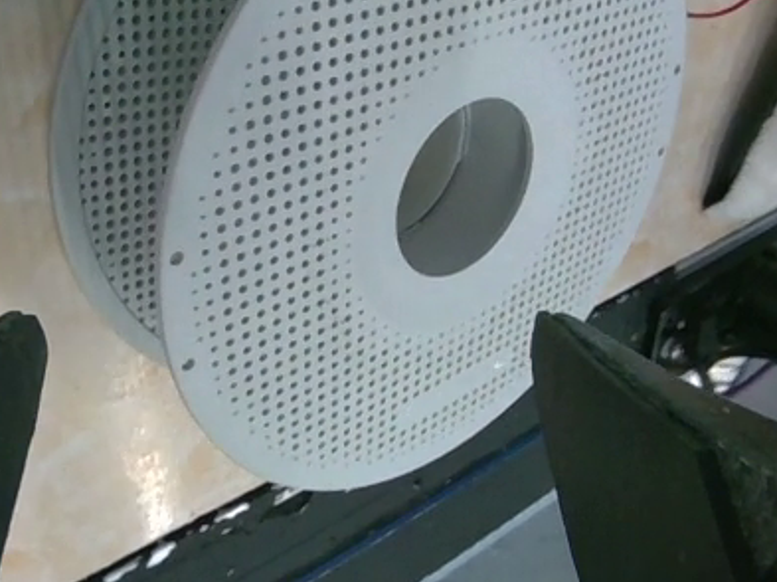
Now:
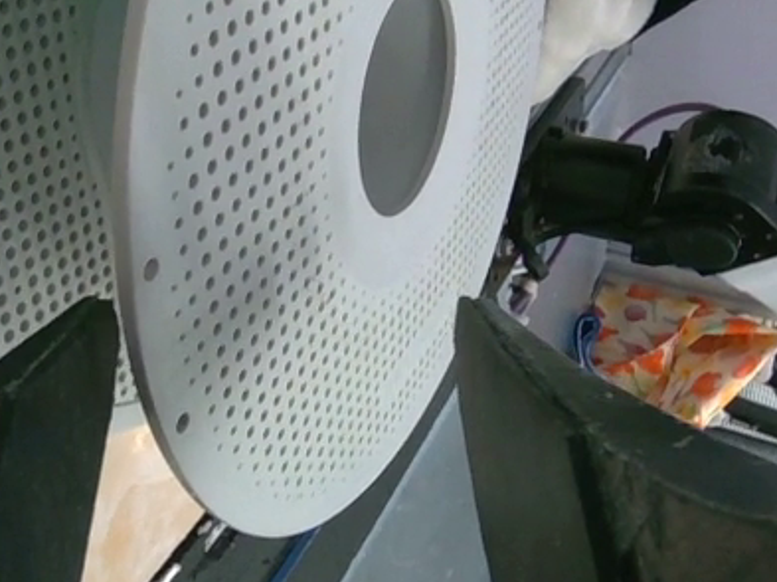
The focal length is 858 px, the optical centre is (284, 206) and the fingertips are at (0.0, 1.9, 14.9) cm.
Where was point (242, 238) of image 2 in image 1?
[259, 257]
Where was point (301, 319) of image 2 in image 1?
[311, 328]
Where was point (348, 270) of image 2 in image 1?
[369, 305]
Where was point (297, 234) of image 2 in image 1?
[314, 266]
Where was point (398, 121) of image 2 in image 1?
[474, 206]
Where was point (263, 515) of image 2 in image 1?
[264, 463]
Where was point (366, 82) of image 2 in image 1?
[412, 171]
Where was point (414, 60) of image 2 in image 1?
[501, 159]
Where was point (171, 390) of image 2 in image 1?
[182, 341]
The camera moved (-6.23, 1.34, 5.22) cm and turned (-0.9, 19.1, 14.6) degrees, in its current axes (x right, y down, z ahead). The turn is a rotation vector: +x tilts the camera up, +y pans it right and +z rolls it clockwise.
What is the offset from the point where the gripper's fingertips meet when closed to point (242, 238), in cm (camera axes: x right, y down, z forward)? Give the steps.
Match in image 1: (259, 257)
Lens distortion: small
With the camera's turn undone = (259, 257) rotated by (0.9, -19.1, -14.6) degrees = (-25, 290)
Parallax in x = -25 − 242 = -267 px
Pixels from centre = -25 − 284 = -309 px
Depth = (focal length × move right − pixels from centre × move ahead) ÷ parallax = (858 × (-6.23) − (-309) × 5.22) ÷ (-267) = (-5345.34 − (-1612.98)) ÷ (-267) = -3732.36 ÷ (-267) = 14.0 cm
Right of the camera = (x − centre x) × depth ÷ focal length = (242 − 284) × 14.0 ÷ 858 = -0.7 cm
Down from the camera = (y − centre y) × depth ÷ focal length = (238 − 206) × 14.0 ÷ 858 = 0.5 cm
From the fingertips = (right, down, depth) − fingertips = (-0.7, 0.5, 14.0) − (0.0, 1.9, 14.9) = (-0.7, -1.4, -0.9) cm
Is that point where the fingertips would close? maybe
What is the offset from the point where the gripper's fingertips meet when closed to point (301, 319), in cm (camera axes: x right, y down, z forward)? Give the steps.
Match in image 1: (311, 328)
Lens distortion: small
With the camera's turn undone = (311, 328) rotated by (0.9, -19.1, -14.6) degrees = (51, 345)
Parallax in x = 51 − 301 = -250 px
Pixels from centre = 51 − 284 = -233 px
Depth = (focal length × move right − pixels from centre × move ahead) ÷ parallax = (858 × (-6.23) − (-233) × 5.22) ÷ (-250) = (-5345.34 − (-1216.26)) ÷ (-250) = -4129.08 ÷ (-250) = 16.5 cm
Right of the camera = (x − centre x) × depth ÷ focal length = (301 − 284) × 16.5 ÷ 858 = 0.3 cm
Down from the camera = (y − centre y) × depth ÷ focal length = (319 − 206) × 16.5 ÷ 858 = 2.2 cm
From the fingertips = (right, down, depth) − fingertips = (0.3, 2.2, 16.5) − (0.0, 1.9, 14.9) = (0.3, 0.3, 1.6) cm
Is that point where the fingertips would close? maybe
